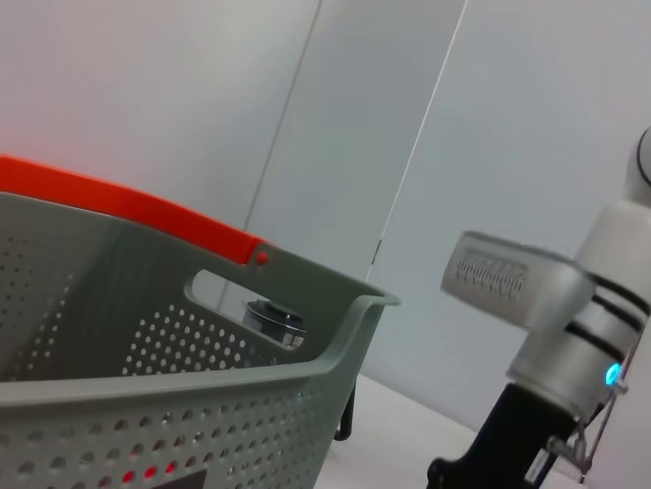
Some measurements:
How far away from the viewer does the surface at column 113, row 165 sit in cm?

49.8 centimeters

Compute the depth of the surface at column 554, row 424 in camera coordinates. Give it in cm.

36.1 centimeters

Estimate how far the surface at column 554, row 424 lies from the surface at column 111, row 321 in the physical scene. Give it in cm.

32.4 centimeters

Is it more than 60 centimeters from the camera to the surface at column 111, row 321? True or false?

false

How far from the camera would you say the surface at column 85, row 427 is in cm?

19.4 centimeters

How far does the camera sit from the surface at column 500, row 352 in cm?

91.4 centimeters

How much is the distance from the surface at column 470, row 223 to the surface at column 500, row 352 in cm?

19.8 centimeters

